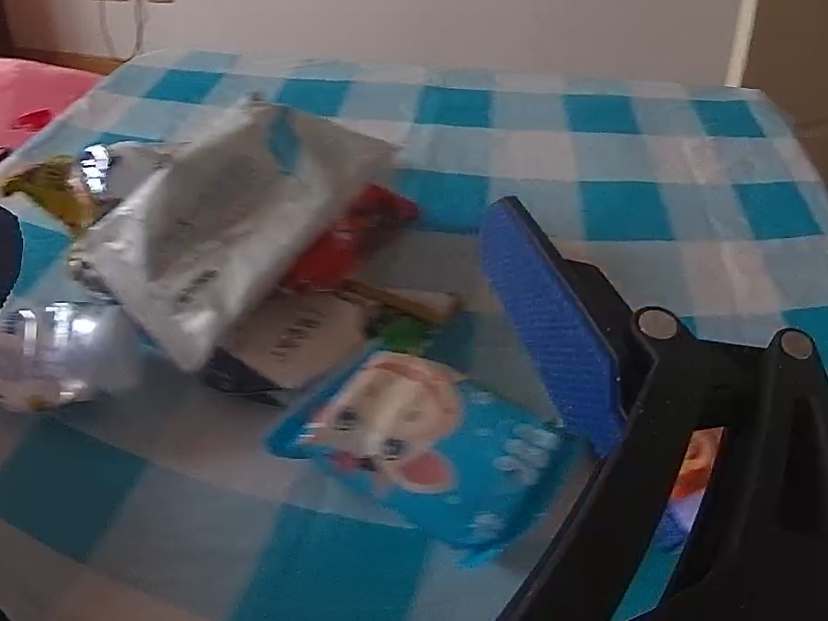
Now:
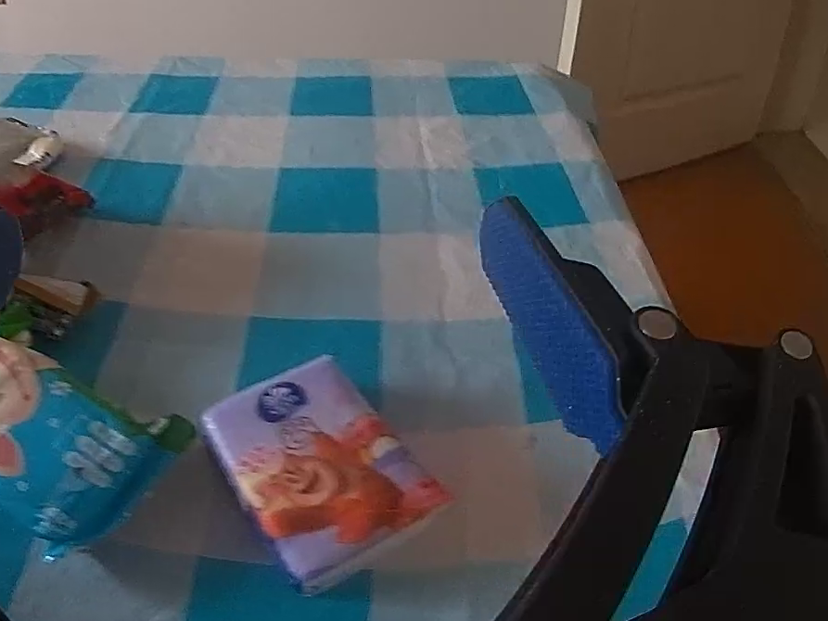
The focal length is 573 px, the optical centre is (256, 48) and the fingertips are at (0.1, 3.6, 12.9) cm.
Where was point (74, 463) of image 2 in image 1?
[506, 467]
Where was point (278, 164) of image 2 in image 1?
[575, 177]
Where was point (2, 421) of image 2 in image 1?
[423, 438]
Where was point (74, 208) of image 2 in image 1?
[405, 219]
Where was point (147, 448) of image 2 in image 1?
[564, 441]
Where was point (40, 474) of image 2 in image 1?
[472, 484]
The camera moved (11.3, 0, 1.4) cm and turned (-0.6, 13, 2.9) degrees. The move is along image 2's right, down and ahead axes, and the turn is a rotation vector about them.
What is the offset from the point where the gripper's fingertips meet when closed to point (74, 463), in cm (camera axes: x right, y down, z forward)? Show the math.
Match in image 1: (506, 467)
Lens distortion: too large to triangulate
Depth ≈ 13.8 cm
Right of the camera ≈ -5.7 cm
Down from the camera ≈ 13.1 cm
From the fingertips = (right, down, depth) − fingertips = (-5.7, 13.1, 13.8) − (0.1, 3.6, 12.9) = (-5.8, 9.5, 0.9) cm
Between the fingers? no
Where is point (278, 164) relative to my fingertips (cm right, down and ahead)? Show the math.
Match in image 1: (575, 177)
Lens distortion: too large to triangulate
Depth ≈ 33.0 cm
Right of the camera = (x − centre x) × depth ÷ focal length = (278 − 256) × 33.0 ÷ 573 = 1.3 cm
Down from the camera = (y − centre y) × depth ÷ focal length = (164 − 48) × 33.0 ÷ 573 = 6.7 cm
From the fingertips = (right, down, depth) − fingertips = (1.3, 6.7, 33.0) − (0.1, 3.6, 12.9) = (1.2, 3.1, 20.1) cm
Between the fingers? no
